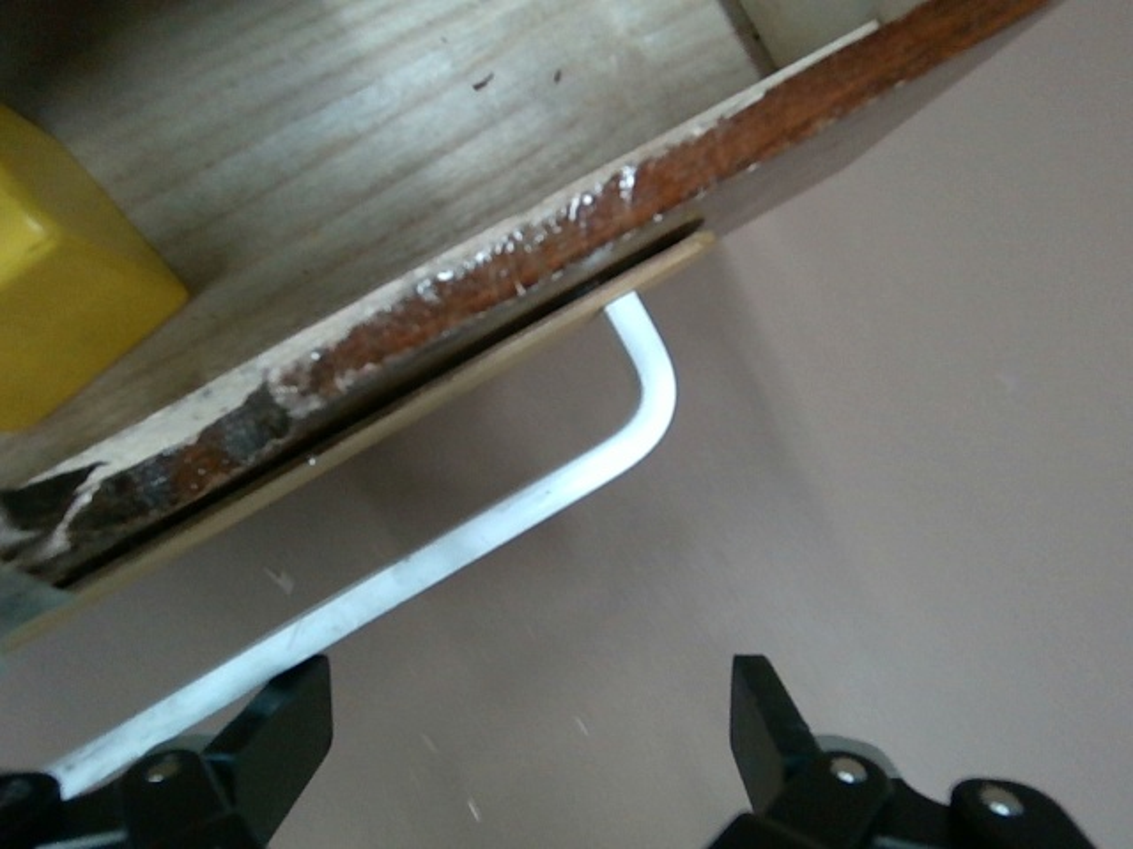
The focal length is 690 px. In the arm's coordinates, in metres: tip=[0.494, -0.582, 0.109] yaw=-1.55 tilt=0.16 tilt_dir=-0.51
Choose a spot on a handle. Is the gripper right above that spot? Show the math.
Handle: pixel (645, 381)
Where the gripper would land: (524, 601)
Gap right in the image ~ 0.028 m
Gap up in the image ~ 0.072 m
Image right, in the arm's axes = (cos(yaw), sin(yaw)) = (cos(-1.55), sin(-1.55)) = (0.021, -1.000)
Image up, in the arm's axes = (-sin(yaw), cos(yaw)) = (1.000, 0.021)
Move = gap right * image right + gap up * image up = 0.028 * (0.021, -1.000) + 0.072 * (1.000, 0.021) = (0.073, -0.026) m
New position = tip + move = (0.494, -0.582) + (0.073, -0.026) = (0.567, -0.608) m
Length of the move = sqrt(0.073**2 + (-0.026)**2) = 0.077 m
Lined up (within 0.02 m)? 0.077 >= 0.02, so no
